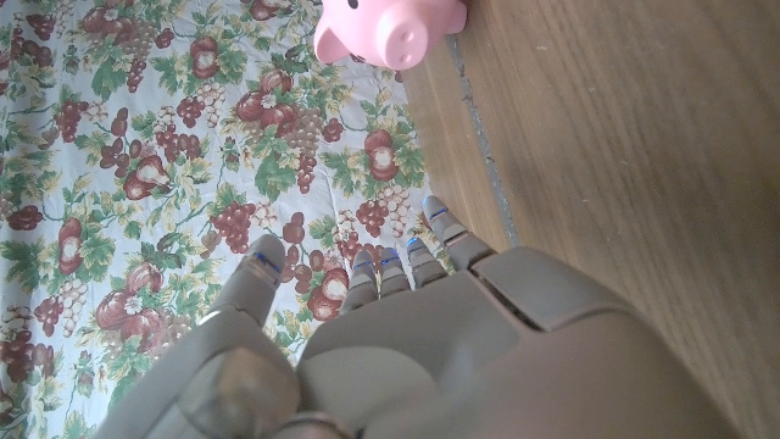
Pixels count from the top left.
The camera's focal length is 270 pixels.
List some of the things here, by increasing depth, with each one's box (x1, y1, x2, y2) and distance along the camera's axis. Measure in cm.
1. pink piggy bank: [314, 0, 467, 71], 18.4 cm
2. fruit print tablecloth: [0, 0, 431, 439], 54.0 cm

